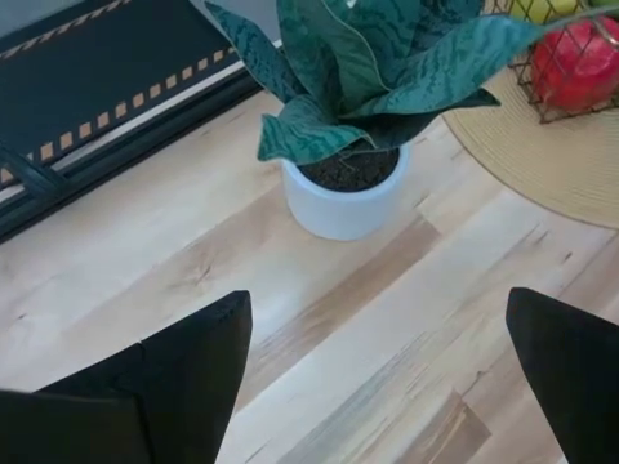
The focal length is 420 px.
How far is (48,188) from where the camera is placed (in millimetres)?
349

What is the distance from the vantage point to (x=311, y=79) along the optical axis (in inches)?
9.50

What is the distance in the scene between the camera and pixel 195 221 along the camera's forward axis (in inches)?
14.34

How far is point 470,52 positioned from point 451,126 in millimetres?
233

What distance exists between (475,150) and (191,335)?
0.374 meters

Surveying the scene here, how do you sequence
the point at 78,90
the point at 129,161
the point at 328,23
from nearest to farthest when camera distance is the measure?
the point at 328,23, the point at 129,161, the point at 78,90

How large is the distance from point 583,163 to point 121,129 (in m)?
0.435

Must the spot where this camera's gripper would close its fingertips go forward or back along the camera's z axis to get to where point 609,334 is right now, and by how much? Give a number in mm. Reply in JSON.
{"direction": "back", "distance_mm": 37}

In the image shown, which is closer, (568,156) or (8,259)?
(8,259)

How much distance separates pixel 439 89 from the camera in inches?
7.55

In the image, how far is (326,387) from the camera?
0.309 meters

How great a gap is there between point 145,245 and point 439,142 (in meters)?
0.281

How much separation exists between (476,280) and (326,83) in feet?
0.674

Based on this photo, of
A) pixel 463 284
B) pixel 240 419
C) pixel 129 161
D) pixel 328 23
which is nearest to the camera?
pixel 328 23

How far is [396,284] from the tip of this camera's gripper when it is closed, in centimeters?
23.9

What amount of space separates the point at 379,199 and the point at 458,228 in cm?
10.1

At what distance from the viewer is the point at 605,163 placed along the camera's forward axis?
386 mm

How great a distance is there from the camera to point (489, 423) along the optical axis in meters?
0.296

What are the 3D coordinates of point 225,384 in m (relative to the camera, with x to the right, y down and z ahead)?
(-0.018, 0.032, 0.090)

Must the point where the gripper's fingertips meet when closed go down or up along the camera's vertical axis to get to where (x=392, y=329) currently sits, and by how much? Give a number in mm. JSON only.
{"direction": "down", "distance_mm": 57}

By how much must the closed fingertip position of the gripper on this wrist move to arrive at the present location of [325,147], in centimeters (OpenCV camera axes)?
(-1.2, -5.5, 6.5)

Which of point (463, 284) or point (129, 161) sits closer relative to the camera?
point (463, 284)

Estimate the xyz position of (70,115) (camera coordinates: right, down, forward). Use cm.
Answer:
(-21.9, -10.7, 40.0)

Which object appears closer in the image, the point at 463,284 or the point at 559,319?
the point at 559,319

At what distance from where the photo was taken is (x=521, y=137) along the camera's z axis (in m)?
0.398

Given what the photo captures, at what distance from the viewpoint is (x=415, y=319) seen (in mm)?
328

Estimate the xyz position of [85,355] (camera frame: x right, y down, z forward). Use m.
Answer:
(-0.166, 0.092, 0.321)
